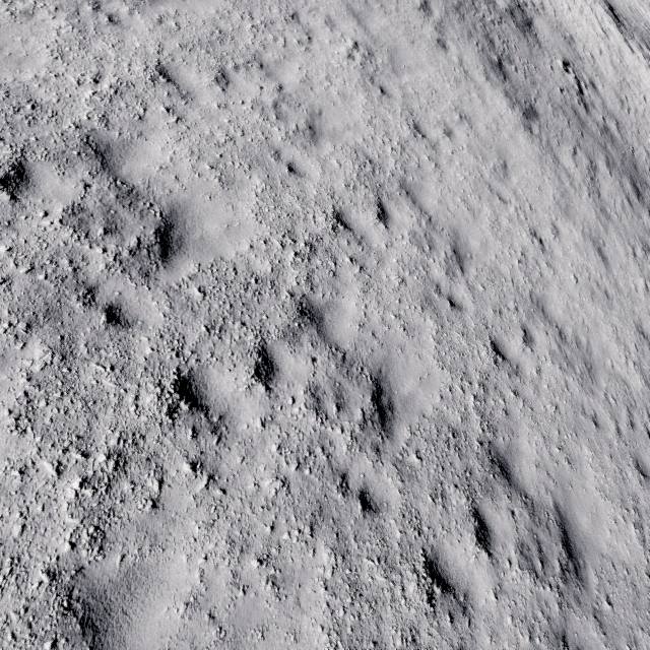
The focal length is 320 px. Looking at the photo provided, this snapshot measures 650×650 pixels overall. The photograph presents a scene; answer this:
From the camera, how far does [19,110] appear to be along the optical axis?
4.72 m

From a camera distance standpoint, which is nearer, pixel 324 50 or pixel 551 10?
pixel 324 50

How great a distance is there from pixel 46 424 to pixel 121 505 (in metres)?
1.18

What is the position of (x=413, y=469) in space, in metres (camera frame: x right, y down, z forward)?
(1.34, 2.19, 4.91)

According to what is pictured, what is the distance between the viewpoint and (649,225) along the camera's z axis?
11875 mm

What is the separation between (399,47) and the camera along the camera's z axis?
9.29 m

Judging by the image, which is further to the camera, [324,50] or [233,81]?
[324,50]

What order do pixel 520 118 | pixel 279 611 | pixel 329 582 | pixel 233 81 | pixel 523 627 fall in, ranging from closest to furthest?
pixel 279 611 < pixel 329 582 < pixel 523 627 < pixel 233 81 < pixel 520 118

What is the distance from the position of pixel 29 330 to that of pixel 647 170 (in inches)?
822

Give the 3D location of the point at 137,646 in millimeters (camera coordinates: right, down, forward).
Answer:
(-1768, 3033, 3066)

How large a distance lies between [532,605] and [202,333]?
6.21 m

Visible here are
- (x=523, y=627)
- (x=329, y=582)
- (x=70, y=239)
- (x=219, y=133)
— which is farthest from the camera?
(x=219, y=133)

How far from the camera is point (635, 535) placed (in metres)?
6.17

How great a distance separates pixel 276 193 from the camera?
19.4 ft

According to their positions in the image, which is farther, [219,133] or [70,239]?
[219,133]

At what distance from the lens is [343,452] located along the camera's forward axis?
15.1ft

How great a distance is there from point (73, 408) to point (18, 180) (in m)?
3.22

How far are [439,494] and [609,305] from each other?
7.94 m

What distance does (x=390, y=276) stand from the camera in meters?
6.21

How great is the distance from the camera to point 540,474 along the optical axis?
5.85 metres

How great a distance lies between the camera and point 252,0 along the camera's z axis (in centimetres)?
758

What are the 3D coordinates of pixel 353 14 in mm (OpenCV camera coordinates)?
(797, -8547, 8953)

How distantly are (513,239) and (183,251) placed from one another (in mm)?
7788
